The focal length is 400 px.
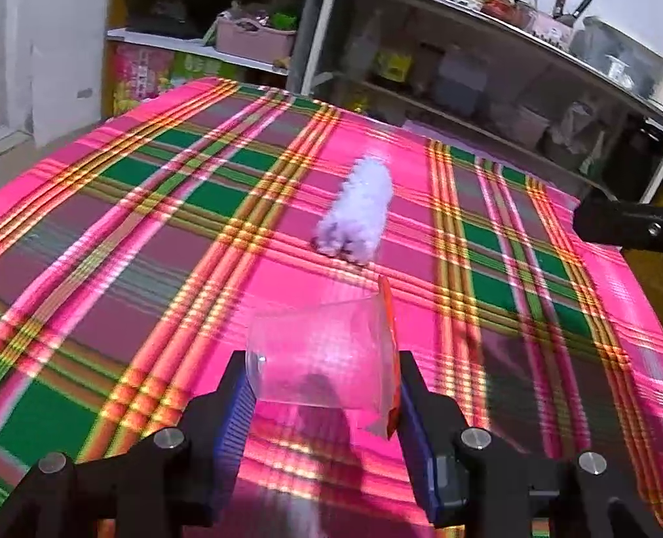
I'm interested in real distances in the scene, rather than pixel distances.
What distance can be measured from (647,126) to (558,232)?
3.965ft

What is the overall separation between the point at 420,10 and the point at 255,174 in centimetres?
109.8

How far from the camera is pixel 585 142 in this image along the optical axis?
1.083 m

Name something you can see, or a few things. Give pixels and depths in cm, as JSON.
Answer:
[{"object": "orange lid", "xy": [391, 356], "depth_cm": 9.5}, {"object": "pink checked tablecloth", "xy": [66, 295], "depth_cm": 17.5}]

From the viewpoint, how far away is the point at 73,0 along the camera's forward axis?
824mm

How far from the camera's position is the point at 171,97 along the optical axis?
0.413m

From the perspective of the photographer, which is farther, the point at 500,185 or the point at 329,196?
the point at 500,185

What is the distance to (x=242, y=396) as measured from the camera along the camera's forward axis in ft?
0.330

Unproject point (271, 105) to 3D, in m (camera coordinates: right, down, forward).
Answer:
(-0.073, -0.199, 0.459)

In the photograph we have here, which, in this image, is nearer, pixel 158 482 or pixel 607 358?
pixel 158 482

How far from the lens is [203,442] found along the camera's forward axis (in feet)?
0.258

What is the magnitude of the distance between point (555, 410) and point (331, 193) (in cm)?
23.1

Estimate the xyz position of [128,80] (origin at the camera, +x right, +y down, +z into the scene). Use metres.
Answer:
(-0.696, -0.641, 1.144)

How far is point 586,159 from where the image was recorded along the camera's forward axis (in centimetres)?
111.2

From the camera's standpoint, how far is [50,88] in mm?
933

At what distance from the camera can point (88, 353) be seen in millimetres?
156

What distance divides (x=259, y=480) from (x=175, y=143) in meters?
0.290

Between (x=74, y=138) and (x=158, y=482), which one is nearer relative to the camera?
(x=158, y=482)
